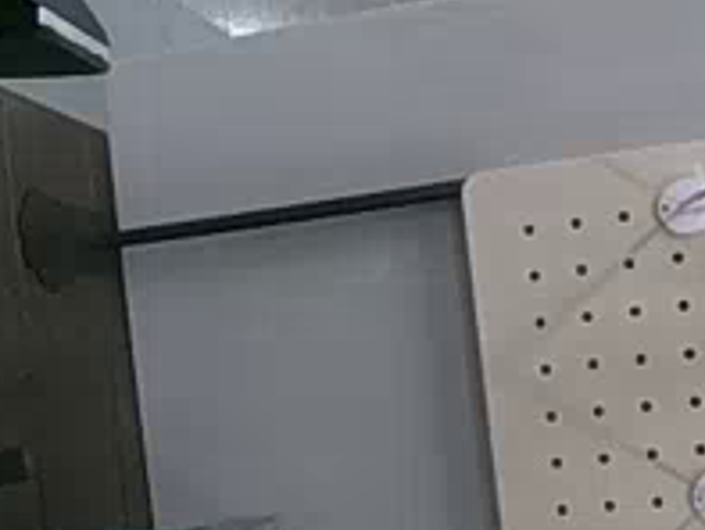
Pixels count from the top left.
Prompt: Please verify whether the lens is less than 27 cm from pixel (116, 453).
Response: No.

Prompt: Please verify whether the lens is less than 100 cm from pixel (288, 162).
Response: Yes.

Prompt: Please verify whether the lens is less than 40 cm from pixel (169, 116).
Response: No.

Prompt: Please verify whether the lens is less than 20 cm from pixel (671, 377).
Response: No.

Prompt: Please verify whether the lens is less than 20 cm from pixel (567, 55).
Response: No.

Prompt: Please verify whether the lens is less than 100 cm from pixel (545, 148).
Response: Yes.

